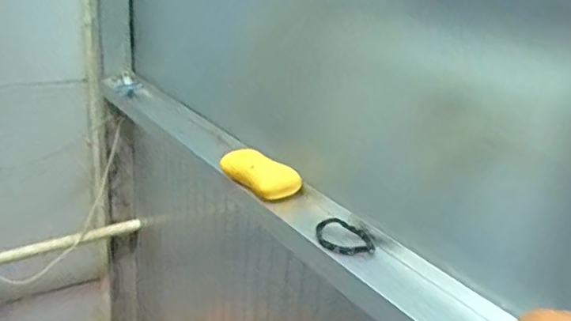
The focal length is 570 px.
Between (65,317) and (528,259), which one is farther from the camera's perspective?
(65,317)

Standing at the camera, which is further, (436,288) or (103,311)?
(103,311)

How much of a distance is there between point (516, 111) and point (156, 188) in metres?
0.678

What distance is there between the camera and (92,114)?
39.80 inches

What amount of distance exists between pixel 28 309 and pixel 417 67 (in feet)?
2.736

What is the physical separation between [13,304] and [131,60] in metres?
0.484

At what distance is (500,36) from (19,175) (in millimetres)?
871

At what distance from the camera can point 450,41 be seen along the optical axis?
1.021 meters

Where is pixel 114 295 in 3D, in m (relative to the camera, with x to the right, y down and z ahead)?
(-0.342, 0.269, 1.129)

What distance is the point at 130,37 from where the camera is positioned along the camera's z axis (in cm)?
100.7

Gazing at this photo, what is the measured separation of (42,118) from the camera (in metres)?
1.057

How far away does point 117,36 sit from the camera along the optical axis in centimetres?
99.0

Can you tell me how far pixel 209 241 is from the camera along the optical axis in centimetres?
117.7

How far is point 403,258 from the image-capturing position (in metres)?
0.487

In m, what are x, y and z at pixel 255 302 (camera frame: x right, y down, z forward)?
(-0.065, 0.309, 1.231)

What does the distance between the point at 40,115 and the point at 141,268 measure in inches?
13.84

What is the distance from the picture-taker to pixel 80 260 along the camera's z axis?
39.97 inches

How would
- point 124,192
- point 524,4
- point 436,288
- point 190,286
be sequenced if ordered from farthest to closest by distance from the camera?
point 190,286, point 124,192, point 524,4, point 436,288

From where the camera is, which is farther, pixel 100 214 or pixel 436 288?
pixel 100 214

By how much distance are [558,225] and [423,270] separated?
0.595 metres

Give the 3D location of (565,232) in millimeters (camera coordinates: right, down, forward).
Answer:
(477, 123, 962)

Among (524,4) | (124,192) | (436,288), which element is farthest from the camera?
(124,192)

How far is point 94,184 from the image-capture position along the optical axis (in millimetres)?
1003
